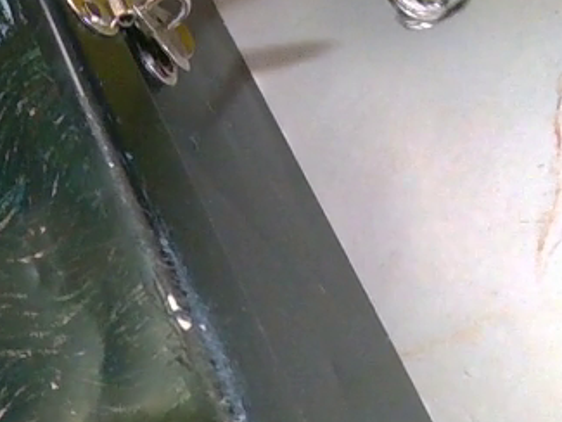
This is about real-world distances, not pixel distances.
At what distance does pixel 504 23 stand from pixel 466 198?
38 mm

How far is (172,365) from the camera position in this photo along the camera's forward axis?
0.08 m

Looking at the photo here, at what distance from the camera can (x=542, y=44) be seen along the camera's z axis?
0.15 m

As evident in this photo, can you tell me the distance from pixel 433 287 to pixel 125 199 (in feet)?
0.29

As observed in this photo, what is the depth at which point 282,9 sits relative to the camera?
0.17 meters

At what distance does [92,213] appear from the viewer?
8.4 centimetres

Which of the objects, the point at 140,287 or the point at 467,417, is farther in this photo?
the point at 467,417

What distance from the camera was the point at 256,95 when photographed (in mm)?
165

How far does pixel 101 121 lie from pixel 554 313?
10.3 cm

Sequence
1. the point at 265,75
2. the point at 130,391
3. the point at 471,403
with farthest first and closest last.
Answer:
the point at 265,75 → the point at 471,403 → the point at 130,391

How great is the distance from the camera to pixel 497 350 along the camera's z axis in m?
0.15

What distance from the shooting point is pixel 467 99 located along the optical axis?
0.15 m

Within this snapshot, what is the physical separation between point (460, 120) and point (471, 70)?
0.01 metres

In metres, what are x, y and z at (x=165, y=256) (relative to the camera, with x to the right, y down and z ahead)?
(-0.014, 0.006, 0.082)

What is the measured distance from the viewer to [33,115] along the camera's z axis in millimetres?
89

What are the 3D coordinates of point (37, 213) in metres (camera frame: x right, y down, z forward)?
(-0.032, 0.000, 0.087)

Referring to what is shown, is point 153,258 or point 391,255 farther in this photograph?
point 391,255

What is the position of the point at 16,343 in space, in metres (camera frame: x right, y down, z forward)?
(-0.036, 0.018, 0.088)

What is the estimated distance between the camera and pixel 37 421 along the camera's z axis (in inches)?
3.35

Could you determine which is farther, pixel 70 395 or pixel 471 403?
pixel 471 403

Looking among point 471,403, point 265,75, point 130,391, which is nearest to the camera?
point 130,391

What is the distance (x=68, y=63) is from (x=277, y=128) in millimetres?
84

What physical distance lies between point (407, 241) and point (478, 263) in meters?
0.02
